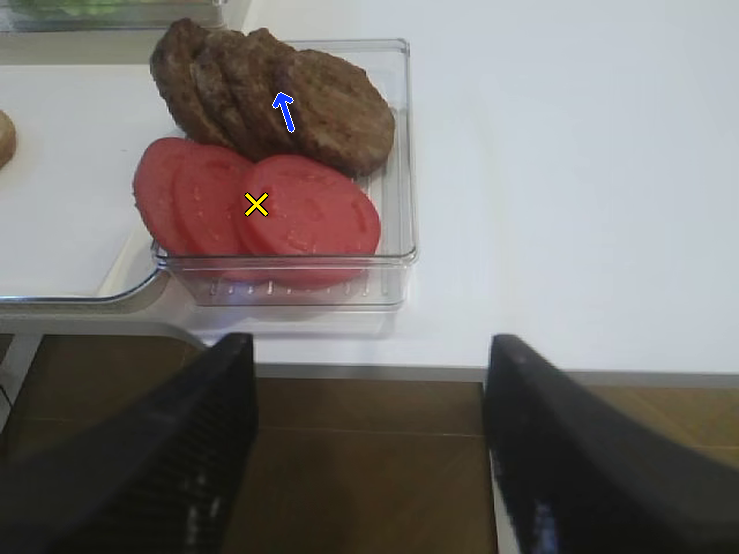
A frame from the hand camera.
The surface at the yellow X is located 7.8 inches from the end effector's fingertips.
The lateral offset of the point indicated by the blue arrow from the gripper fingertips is 2.1 inches left.
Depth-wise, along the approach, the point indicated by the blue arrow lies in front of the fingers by 9.6 inches.
